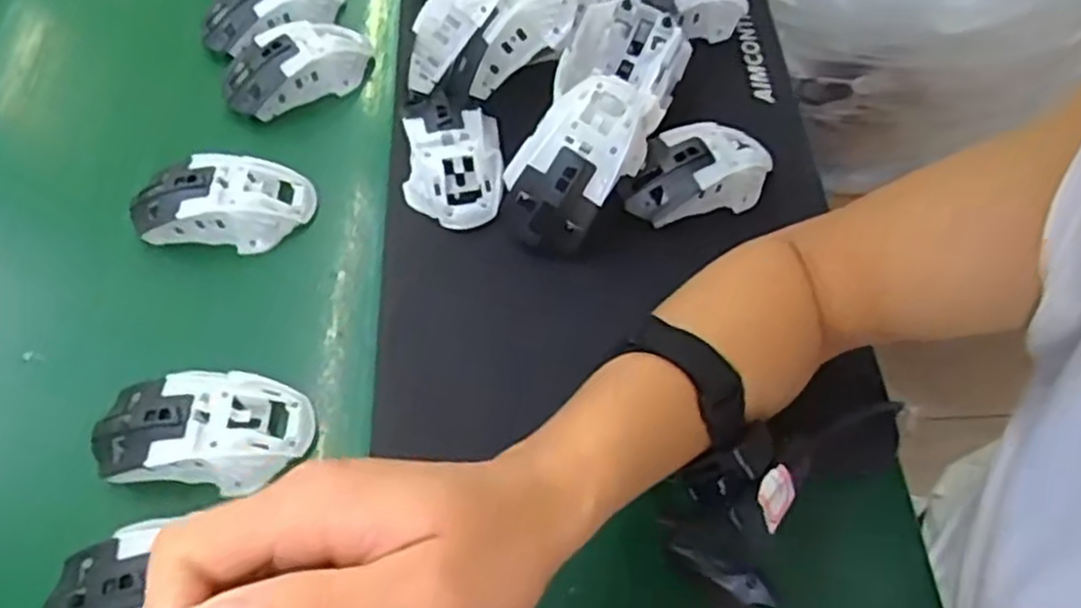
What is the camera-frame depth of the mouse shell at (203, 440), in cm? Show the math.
Edges: (100, 419), (312, 445)
Real span across the line of sight ≈ 11.7 cm
Span in the image = √((312 − 100)² + (445 − 419)²) = 214 px
Focal length ≈ 760 px
Depth = focal length × real span / span in the image = 760 × 11.7 / 214 = 41.6 cm
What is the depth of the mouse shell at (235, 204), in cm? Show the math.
Edges: (136, 194), (314, 214)
Real span across the line of sight ≈ 11.6 cm
Span in the image = √((314 − 136)² + (214 − 194)²) = 179 px
Depth = focal length × real span / span in the image = 760 × 11.6 / 179 = 49.3 cm
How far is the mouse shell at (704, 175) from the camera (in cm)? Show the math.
Edges: (617, 187), (772, 160)
Real span across the line of sight ≈ 10.7 cm
Span in the image = √((772 − 617)² + (187 − 160)²) = 157 px
Depth = focal length × real span / span in the image = 760 × 10.7 / 157 = 51.8 cm
